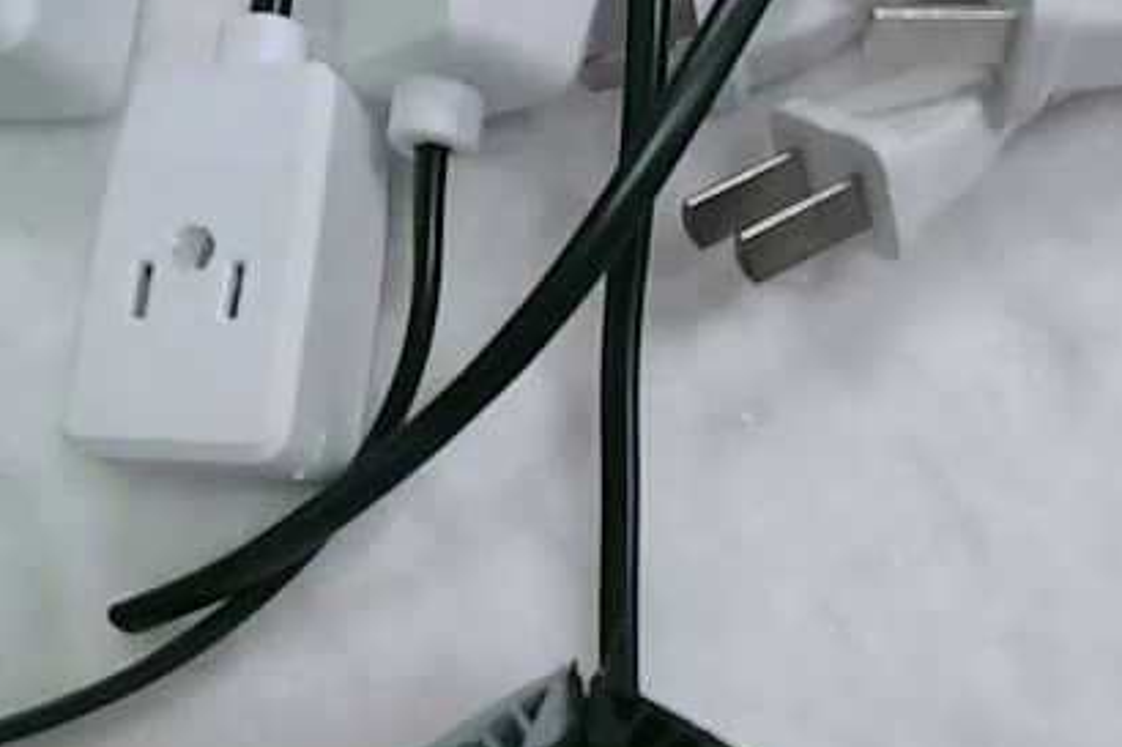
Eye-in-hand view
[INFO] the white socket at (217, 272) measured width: 2.9 cm
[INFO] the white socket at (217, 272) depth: 12.6 cm
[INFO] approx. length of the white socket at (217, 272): 4.9 cm
